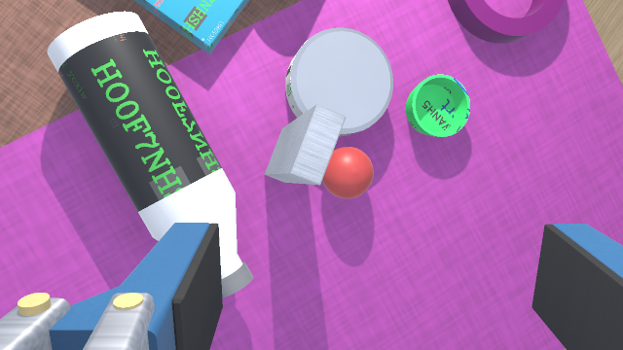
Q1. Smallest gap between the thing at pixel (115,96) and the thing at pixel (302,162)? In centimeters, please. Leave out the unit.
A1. 2.9

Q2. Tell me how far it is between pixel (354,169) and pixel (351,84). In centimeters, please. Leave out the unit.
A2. 6.8

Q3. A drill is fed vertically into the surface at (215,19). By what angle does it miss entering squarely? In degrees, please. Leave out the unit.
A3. 0

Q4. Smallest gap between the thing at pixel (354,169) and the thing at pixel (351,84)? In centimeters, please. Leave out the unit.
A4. 1.0

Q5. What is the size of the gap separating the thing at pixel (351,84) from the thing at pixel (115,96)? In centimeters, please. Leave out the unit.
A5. 7.4

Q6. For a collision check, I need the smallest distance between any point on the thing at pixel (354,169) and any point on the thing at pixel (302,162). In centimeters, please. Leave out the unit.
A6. 2.1

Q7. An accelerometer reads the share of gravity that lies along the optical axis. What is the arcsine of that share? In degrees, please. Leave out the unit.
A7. 78

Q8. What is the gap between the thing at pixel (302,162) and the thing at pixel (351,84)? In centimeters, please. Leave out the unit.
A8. 0.8

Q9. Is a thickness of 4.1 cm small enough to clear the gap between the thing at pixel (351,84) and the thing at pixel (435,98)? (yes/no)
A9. No.

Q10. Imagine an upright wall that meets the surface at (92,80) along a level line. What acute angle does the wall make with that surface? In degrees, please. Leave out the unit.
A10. 68

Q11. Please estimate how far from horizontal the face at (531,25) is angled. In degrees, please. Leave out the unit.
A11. 0

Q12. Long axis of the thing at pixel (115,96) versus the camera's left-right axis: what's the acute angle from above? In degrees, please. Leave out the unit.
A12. 62

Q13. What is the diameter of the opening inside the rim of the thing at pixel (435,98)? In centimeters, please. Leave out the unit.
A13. 4.8

